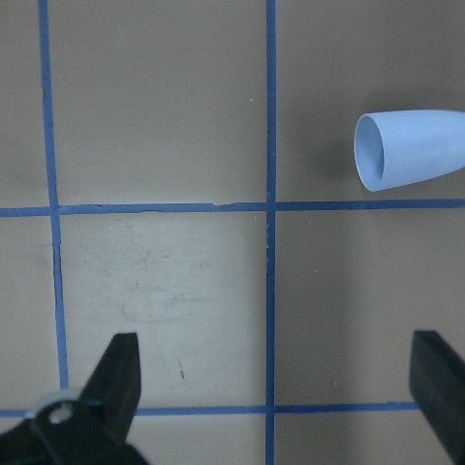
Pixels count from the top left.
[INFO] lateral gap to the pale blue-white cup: right 133 millimeters
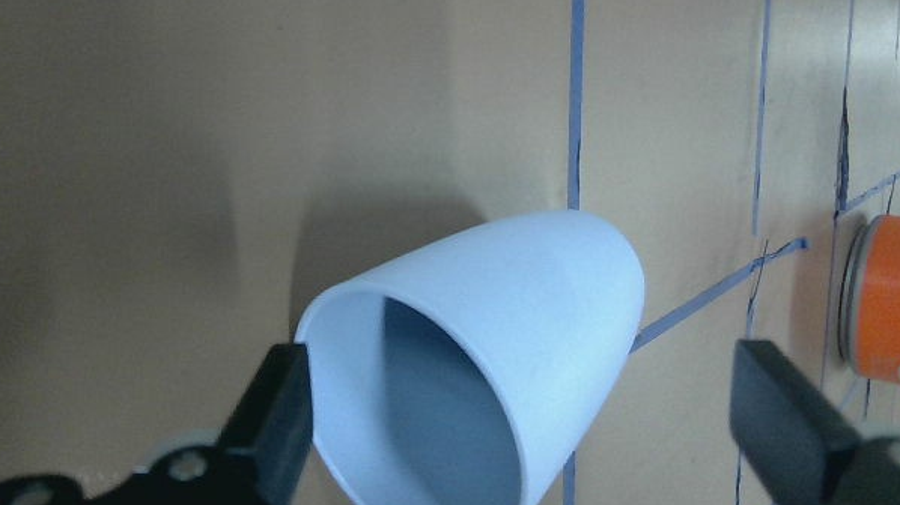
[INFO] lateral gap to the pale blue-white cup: left 9 millimeters
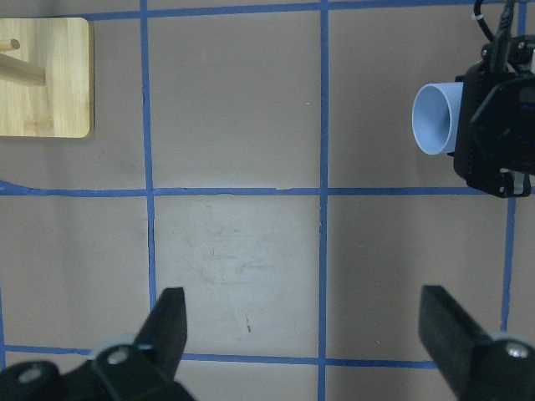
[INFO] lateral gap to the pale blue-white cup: right 161 millimeters
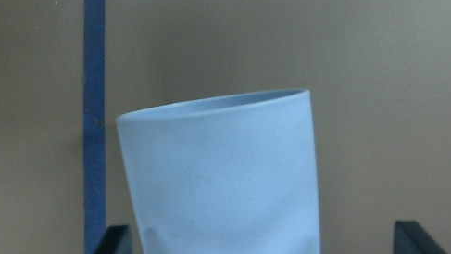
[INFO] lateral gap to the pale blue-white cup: left 15 millimeters
